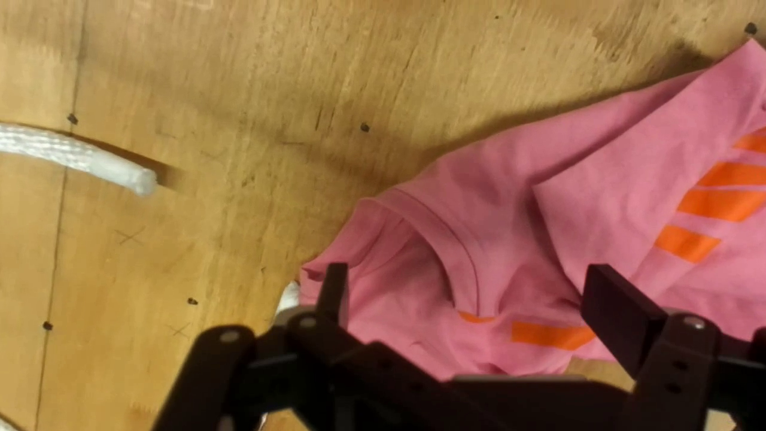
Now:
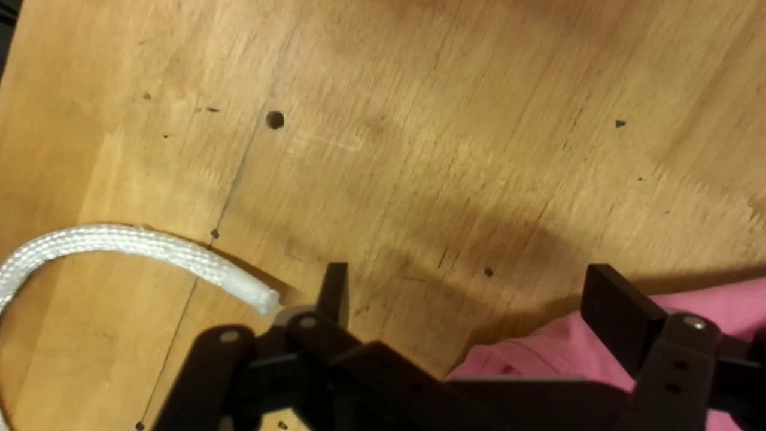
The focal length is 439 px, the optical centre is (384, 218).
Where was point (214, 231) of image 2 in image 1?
[71, 116]
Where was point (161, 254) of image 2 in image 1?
[14, 146]
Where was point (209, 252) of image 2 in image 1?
[68, 139]
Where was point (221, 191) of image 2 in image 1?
[67, 69]
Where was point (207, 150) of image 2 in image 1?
[37, 22]
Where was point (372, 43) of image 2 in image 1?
out of view
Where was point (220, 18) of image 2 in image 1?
out of view
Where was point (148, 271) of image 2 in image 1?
[8, 169]
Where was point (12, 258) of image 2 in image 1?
out of view
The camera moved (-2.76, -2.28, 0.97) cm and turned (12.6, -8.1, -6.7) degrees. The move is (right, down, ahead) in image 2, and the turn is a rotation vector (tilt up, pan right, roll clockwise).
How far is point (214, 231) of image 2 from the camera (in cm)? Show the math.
In image 1: (71, 116)
Lens distortion: small
Corrected for the turn = (71, 116) rotated by (-12.6, 8.1, 6.7) degrees = (171, 190)
Disparity in x = 171 - 214 = -43 px
Pixels from centre = 171 - 384 = -213 px
Depth = (focal length · move right - pixels from centre · move ahead) / disparity = (439 · (-2.76) - (-213) · 0.97) / (-43) = (-1211.64 - (-206.61)) / (-43) = -1005.03 / (-43) = 23.4 cm
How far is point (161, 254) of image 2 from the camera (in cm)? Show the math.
In image 1: (14, 146)
Lens distortion: small
Corrected for the turn = (14, 146) rotated by (-12.6, 8.1, 6.7) degrees = (119, 211)
Disparity in y = 211 - 254 = -43 px
Pixels from centre = 211 - 218 = -7 px
Depth = (focal length · move down - pixels from centre · move ahead) / disparity = (439 · (-2.28) - (-7) · 0.97) / (-43) = (-1000.92 - (-6.79)) / (-43) = -994.13 / (-43) = 23.1 cm
